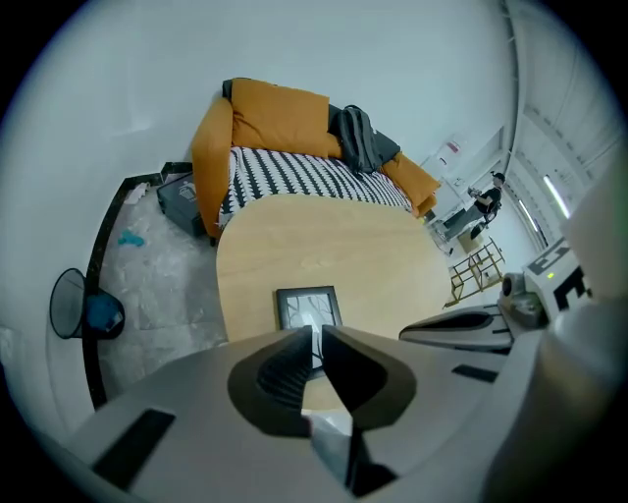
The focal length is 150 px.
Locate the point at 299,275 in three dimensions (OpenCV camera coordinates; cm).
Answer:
(-2.9, 4.5, 27.4)

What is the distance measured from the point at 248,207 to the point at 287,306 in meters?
0.22

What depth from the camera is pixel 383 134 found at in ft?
3.44

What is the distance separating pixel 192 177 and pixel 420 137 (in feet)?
6.69

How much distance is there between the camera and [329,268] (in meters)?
0.31

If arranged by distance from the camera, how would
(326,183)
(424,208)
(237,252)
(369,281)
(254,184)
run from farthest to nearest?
(424,208) → (326,183) → (254,184) → (369,281) → (237,252)

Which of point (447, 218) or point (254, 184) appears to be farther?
point (447, 218)

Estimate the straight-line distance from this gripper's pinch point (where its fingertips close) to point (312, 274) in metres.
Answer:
0.18

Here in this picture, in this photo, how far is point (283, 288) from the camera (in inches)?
9.80

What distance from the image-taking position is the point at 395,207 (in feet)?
2.19

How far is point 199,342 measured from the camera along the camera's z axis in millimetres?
428

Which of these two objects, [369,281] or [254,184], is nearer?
[369,281]

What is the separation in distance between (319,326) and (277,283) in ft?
0.34

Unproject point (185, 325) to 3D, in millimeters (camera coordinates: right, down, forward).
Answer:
(-504, 289, 432)

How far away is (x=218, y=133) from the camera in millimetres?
284

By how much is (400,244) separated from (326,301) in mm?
401

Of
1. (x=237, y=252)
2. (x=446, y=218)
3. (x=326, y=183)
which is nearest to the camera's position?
(x=237, y=252)

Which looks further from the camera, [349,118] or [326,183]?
[349,118]

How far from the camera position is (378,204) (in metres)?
0.58

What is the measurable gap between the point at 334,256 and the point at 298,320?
0.536ft

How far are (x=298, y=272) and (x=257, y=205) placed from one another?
0.18 meters

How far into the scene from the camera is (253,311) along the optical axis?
21.0cm

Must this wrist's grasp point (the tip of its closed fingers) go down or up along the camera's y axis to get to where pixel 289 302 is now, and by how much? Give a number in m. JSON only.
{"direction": "down", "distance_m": 0.028}

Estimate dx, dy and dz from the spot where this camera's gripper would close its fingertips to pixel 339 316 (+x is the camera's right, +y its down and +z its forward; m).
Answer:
(0.035, 0.064, 0.143)

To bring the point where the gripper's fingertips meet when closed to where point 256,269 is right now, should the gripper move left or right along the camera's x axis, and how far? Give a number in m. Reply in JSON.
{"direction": "left", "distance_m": 0.109}

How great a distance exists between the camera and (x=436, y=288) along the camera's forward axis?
18.90 inches

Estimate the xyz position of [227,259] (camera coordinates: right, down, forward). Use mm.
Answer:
(-149, 13, 229)
